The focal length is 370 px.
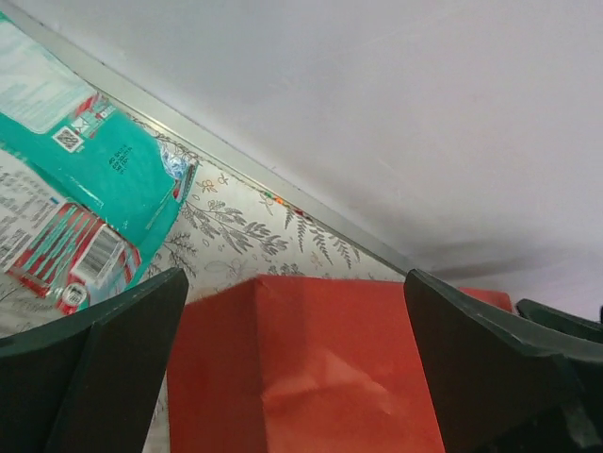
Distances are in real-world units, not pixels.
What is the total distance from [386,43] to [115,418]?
23.8cm

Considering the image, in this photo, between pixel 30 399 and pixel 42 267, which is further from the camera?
pixel 42 267

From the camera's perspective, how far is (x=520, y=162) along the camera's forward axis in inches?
12.30

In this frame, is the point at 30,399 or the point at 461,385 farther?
the point at 461,385

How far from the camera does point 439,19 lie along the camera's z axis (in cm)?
21.3

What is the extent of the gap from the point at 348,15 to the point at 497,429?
8.67 inches

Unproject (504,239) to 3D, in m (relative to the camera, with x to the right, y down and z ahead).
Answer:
(0.242, 0.016, 0.437)

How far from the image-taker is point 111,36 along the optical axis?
0.258 meters

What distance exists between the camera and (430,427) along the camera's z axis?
0.215m

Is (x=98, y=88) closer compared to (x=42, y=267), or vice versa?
(x=42, y=267)

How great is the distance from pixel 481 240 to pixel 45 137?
44.2cm

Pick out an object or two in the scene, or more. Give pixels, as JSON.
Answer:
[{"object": "red paper", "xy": [301, 368]}]

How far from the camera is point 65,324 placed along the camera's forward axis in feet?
0.290

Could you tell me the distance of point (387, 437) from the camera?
0.193 m

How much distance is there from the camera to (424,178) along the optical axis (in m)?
0.352

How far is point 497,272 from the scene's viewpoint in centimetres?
52.6

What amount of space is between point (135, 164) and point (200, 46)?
3.69 inches

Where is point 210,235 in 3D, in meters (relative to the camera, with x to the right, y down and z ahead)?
(-0.073, 0.007, 0.291)
